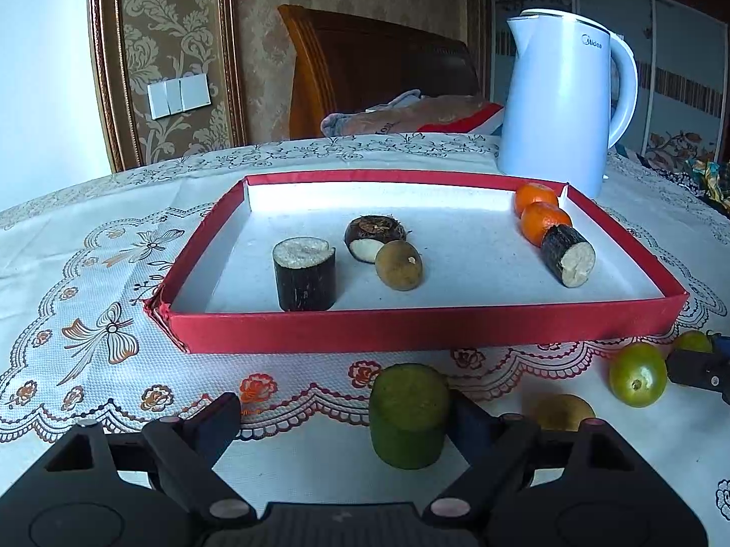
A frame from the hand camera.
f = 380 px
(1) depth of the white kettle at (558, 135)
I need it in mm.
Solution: That's 354 millimeters.
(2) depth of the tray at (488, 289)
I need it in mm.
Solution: That's 229 millimeters.
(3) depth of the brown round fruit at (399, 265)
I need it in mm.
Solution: That's 217 millimeters.
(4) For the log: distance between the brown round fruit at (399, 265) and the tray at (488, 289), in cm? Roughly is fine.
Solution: Approximately 6 centimeters.
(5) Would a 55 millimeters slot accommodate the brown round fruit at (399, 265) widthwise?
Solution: yes
